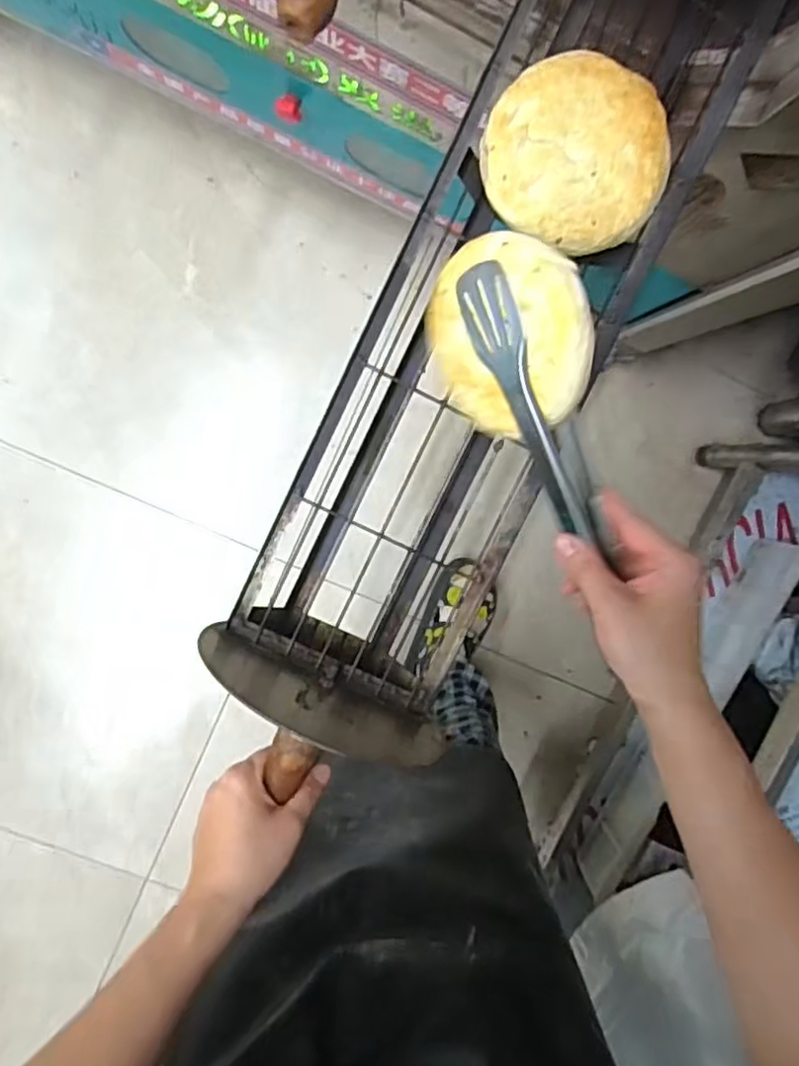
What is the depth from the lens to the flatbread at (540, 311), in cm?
41.3
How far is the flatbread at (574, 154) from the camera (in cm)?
43.9
